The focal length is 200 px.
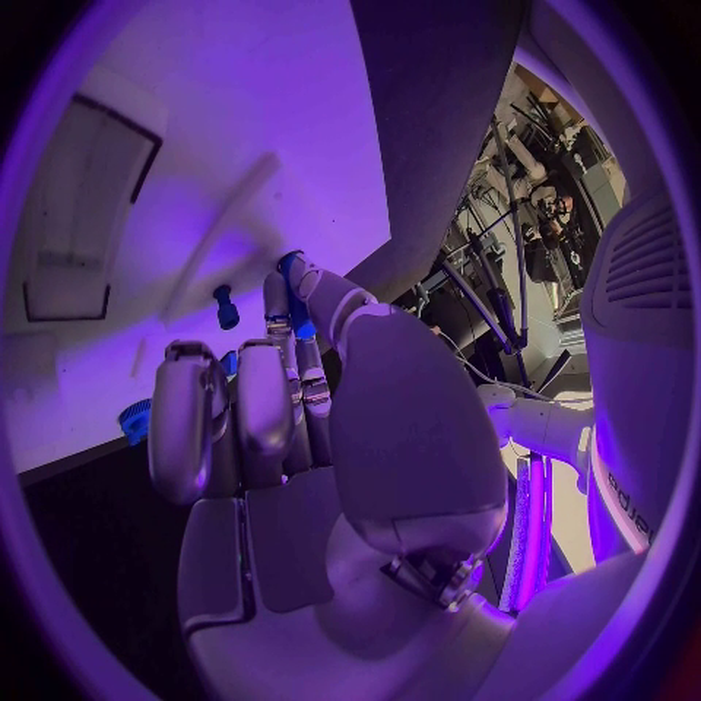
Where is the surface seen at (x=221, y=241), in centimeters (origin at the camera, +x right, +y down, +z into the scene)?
(-6.5, -4.6, 8.5)

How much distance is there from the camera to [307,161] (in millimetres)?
81

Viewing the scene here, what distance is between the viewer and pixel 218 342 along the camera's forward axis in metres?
0.163

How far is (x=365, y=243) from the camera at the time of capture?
0.194 m

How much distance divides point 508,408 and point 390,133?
46.3 cm

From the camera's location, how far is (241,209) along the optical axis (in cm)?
7.8

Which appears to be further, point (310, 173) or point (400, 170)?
point (400, 170)

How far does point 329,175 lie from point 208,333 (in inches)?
5.30

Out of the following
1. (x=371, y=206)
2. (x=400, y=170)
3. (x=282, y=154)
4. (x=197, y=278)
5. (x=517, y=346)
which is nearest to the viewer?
(x=282, y=154)

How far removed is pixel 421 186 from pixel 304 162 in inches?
5.02

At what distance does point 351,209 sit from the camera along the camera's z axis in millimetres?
134

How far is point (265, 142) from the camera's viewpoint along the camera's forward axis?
0.060 metres

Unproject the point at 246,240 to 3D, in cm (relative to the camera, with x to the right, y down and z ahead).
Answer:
(-5.6, -4.9, 9.5)

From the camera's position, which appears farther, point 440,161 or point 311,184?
point 440,161

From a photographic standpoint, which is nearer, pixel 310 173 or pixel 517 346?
pixel 310 173

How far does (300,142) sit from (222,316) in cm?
8.8

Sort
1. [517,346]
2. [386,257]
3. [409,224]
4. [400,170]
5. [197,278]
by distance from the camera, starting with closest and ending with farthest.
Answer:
1. [197,278]
2. [400,170]
3. [409,224]
4. [386,257]
5. [517,346]

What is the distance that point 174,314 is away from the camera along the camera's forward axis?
0.326ft

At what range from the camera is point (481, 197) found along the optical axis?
6.255ft

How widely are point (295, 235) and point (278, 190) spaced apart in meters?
0.036

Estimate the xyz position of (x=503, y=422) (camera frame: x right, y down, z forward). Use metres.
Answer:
(0.346, 0.129, 0.335)

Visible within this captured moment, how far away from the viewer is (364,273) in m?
0.265

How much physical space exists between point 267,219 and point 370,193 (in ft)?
0.262
